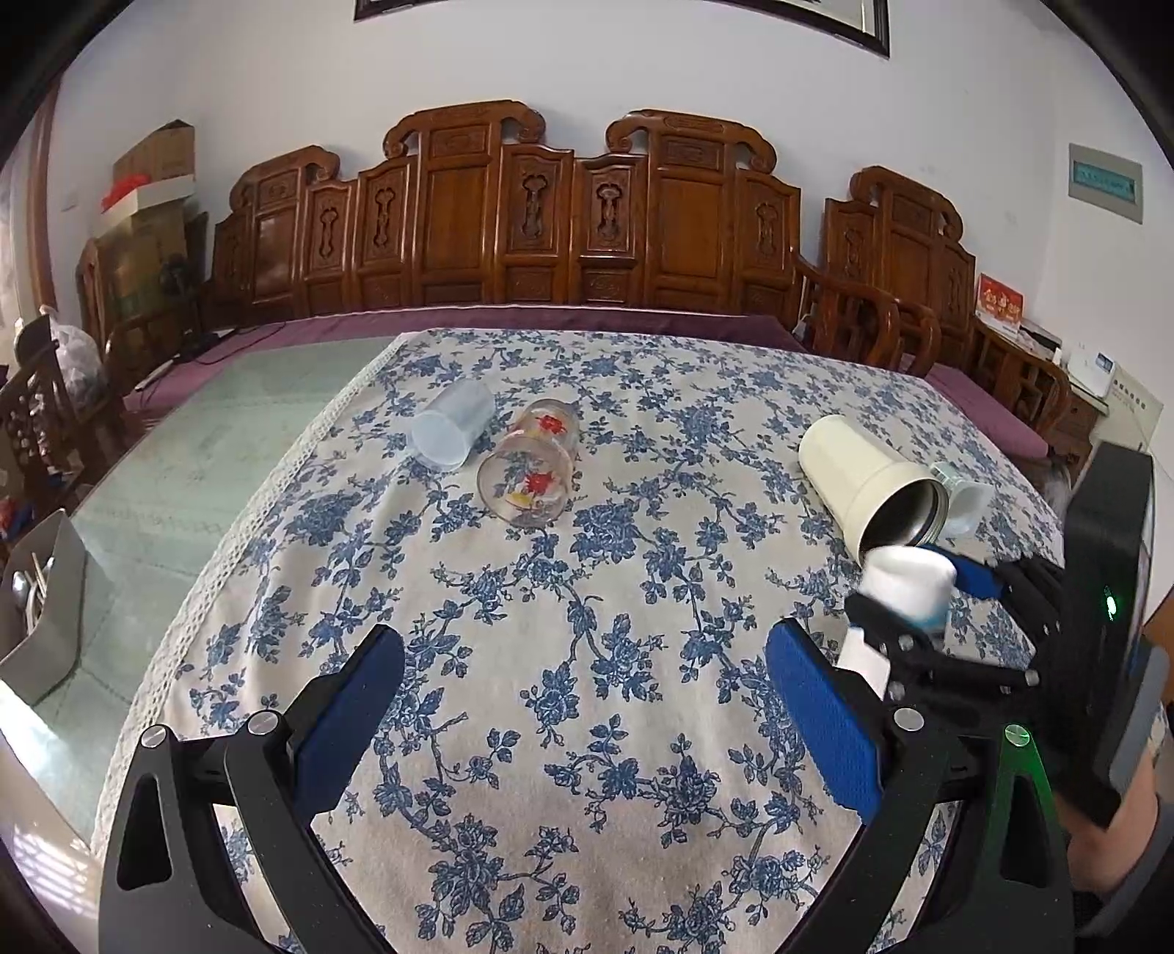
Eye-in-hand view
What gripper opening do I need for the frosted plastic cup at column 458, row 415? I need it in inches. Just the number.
2.1
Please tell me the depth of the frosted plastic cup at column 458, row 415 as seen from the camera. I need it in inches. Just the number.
14.6
